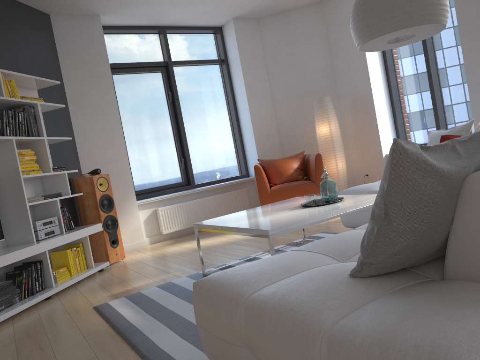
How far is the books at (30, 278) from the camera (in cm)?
358.4
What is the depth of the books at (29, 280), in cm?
355.6
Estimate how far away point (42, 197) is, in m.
4.052
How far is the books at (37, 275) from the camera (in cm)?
367.9
